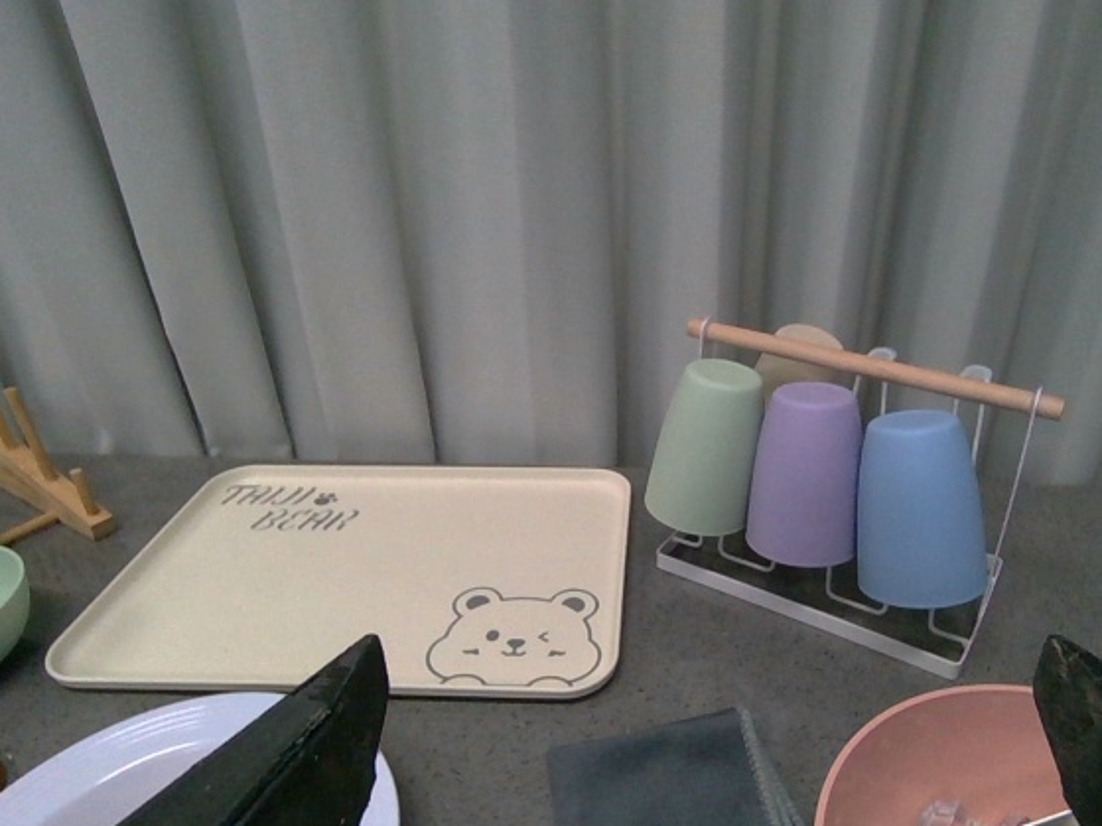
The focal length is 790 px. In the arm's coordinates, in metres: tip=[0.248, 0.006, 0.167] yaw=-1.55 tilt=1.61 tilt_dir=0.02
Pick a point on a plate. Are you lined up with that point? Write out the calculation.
Plate: pixel (89, 785)
Going straight down, the gripper lands: below the picture
Gap right in the picture: about -0.302 m
Gap up in the picture: about 0.206 m
Picture right, in the arm's axes = (cos(yaw), sin(yaw)) = (cos(-1.55), sin(-1.55)) = (0.021, -1.000)
Picture up, in the arm's axes = (-sin(yaw), cos(yaw)) = (1.000, 0.021)
Move = gap right * picture right + gap up * picture up = -0.302 * (0.021, -1.000) + 0.206 * (1.000, 0.021) = (0.200, 0.306) m
New position = tip + move = (0.248, 0.006) + (0.200, 0.306) = (0.448, 0.312) m
Length of the move = sqrt(0.200^2 + 0.306^2) = 0.366 m
Lined up (within 0.02 m)? 0.366 >= 0.02, so no
